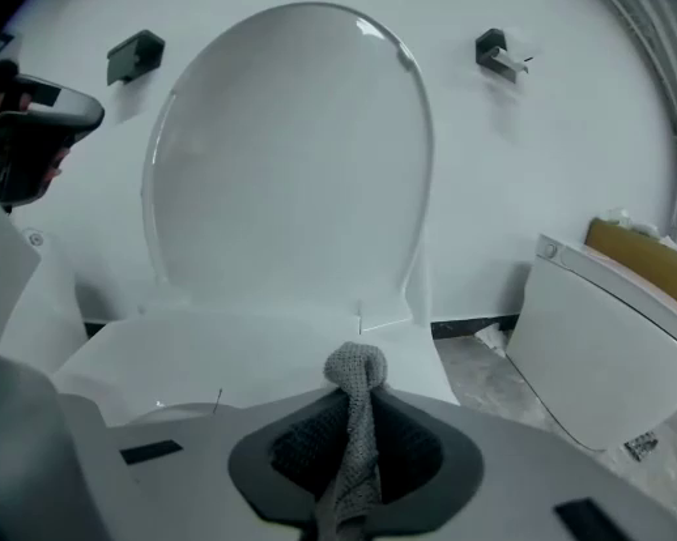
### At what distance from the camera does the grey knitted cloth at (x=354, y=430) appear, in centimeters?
About 8.4 centimeters

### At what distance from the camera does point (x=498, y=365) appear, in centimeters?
About 59.7 centimeters

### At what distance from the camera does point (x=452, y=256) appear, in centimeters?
About 62.2 centimeters

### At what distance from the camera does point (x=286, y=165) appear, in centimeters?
About 21.1 centimeters

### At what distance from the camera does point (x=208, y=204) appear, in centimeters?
About 22.2 centimeters

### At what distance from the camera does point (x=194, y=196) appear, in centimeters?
About 22.2 centimeters

